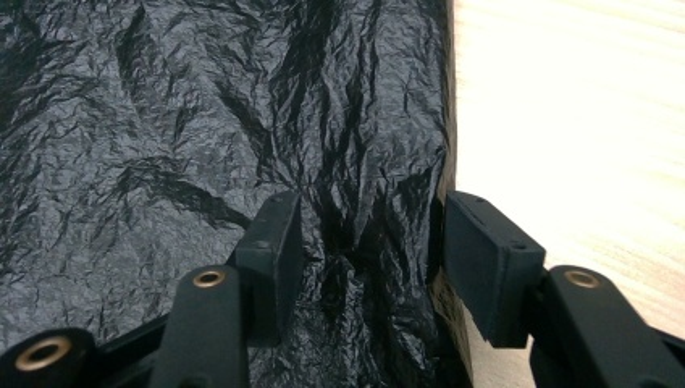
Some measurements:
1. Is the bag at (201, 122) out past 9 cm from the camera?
Yes.
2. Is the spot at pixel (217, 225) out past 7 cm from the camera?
Yes.
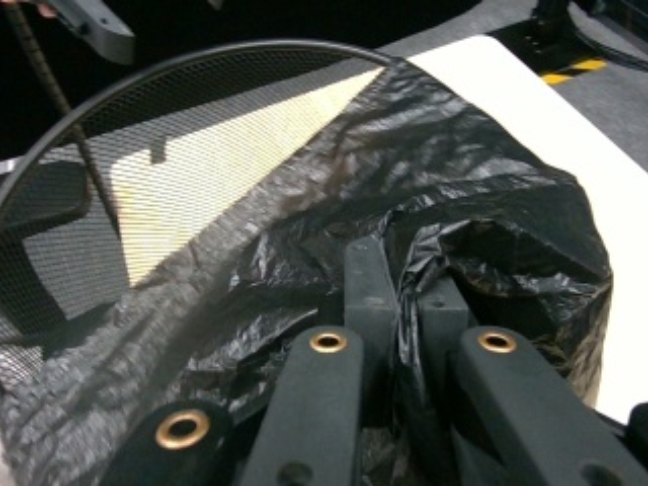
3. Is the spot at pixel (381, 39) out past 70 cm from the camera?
Yes.
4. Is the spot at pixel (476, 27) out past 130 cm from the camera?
Yes.
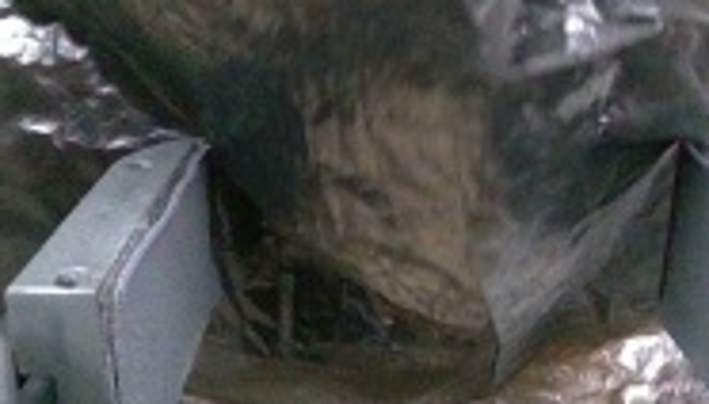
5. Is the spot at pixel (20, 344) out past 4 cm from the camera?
Yes.
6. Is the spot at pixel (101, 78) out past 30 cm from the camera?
No.
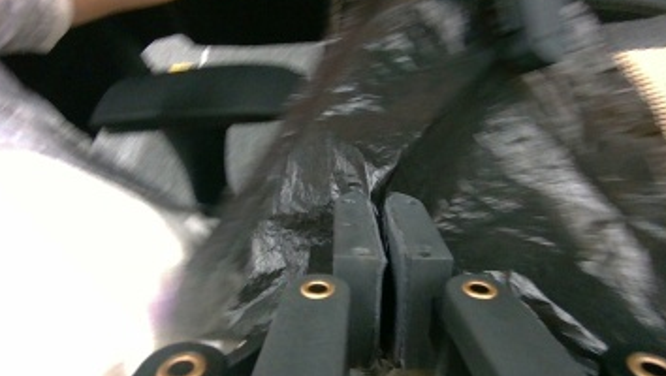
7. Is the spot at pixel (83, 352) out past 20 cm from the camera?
Yes.
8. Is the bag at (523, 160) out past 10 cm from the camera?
Yes.
